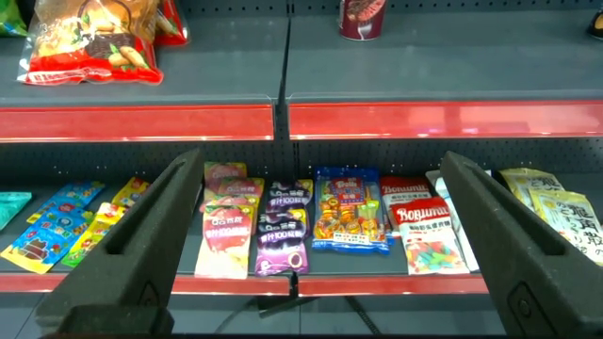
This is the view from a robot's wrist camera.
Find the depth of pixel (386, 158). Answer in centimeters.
About 79.7 cm.
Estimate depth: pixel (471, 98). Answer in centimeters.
About 33.5 cm.
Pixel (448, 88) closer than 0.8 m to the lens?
Yes.
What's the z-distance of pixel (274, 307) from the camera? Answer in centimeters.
About 94.6 cm.
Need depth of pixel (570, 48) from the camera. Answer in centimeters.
About 43.4 cm.
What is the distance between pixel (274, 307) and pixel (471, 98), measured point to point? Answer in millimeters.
About 828 mm.
